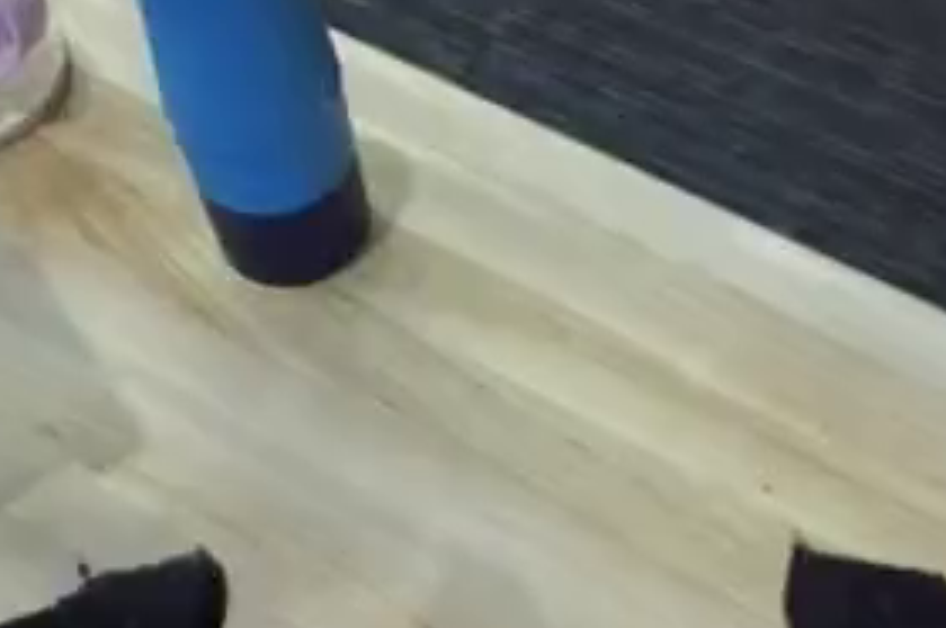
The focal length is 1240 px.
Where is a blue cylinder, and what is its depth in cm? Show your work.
Location: (248, 69)
Edge pixels: (162, 105), (336, 61)
Size in pixels = sqrt((336 - 162)^2 + (105 - 61)^2) = 179 px
Real size ≈ 7.2 cm
Depth = focal length * real size / size in pixels = 1240 * 7.2 / 179 = 49.9 cm
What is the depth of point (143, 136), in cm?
62.7
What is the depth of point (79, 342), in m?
0.578
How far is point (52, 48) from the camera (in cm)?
64.0
